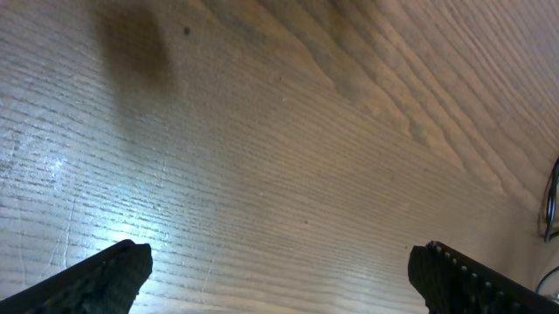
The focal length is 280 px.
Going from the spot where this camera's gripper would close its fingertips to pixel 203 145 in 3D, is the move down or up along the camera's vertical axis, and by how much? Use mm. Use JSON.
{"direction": "up", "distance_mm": 41}

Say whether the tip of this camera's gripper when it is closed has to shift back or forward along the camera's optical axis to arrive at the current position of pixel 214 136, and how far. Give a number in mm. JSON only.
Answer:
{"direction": "forward", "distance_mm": 70}

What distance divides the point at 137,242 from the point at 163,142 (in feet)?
0.211

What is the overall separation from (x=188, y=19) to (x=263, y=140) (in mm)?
78

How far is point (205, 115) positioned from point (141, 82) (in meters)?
0.036

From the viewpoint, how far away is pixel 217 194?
0.587 feet

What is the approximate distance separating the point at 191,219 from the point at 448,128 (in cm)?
22.4

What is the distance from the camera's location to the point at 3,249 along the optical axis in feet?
0.464

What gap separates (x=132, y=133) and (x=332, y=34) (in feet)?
0.421

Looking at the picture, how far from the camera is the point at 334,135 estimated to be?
0.200 m

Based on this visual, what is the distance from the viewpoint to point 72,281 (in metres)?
0.065

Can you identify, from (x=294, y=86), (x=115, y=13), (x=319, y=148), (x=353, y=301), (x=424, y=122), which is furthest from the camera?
(x=353, y=301)

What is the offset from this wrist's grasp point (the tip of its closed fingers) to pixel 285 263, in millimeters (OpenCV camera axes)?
(4, 50, 128)

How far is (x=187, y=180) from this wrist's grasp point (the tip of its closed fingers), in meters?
0.093

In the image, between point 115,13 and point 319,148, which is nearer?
point 115,13

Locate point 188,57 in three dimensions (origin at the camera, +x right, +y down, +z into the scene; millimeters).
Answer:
(-48, -52, 145)

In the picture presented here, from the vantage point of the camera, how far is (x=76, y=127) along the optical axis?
0.136 meters

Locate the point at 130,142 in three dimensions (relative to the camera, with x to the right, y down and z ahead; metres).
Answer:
(-0.079, -0.008, 0.148)

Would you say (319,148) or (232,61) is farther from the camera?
(319,148)

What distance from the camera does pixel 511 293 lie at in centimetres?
6.3

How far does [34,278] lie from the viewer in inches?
5.98

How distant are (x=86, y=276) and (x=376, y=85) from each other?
0.629 feet

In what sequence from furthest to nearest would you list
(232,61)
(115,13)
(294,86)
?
(294,86)
(232,61)
(115,13)

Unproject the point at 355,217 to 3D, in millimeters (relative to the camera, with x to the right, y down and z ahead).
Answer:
(61, 50, 237)

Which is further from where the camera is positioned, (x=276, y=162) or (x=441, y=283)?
(x=276, y=162)

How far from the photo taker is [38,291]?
60 millimetres

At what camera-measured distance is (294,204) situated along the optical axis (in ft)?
0.679
